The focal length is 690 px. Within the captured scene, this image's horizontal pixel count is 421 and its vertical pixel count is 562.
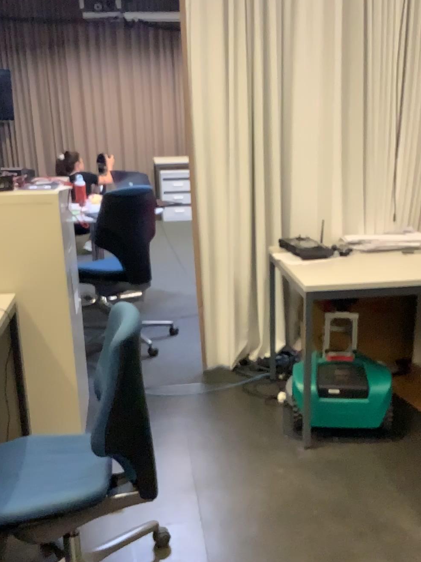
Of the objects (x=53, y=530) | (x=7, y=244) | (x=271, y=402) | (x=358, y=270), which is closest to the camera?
(x=53, y=530)

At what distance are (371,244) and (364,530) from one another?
4.69 ft

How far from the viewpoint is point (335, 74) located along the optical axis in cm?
353

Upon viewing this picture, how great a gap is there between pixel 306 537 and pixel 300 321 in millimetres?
1650

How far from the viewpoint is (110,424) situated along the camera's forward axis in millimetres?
1871

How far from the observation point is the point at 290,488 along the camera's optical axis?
2640 millimetres

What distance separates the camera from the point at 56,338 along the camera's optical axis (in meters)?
2.87

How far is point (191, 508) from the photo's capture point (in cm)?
254

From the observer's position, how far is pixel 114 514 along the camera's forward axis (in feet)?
7.97

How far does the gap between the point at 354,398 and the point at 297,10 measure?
192 centimetres

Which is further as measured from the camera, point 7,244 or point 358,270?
point 358,270

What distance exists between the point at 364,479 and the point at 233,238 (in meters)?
1.55

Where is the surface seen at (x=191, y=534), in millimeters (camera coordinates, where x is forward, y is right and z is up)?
(2385, -68, -888)

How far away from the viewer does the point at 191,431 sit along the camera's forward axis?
3158mm

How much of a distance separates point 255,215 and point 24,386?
1.54 metres

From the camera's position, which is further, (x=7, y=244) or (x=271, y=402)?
(x=271, y=402)

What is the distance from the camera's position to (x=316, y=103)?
11.7 ft

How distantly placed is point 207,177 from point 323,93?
28.8 inches

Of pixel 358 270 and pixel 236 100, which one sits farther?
pixel 236 100

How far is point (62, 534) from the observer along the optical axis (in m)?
2.05

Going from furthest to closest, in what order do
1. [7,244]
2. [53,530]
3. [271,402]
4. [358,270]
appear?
[271,402], [358,270], [7,244], [53,530]

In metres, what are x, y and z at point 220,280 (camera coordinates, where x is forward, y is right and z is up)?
(3.73, 0.05, 0.00)

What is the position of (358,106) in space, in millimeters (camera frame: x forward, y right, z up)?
(3590, 771, 908)
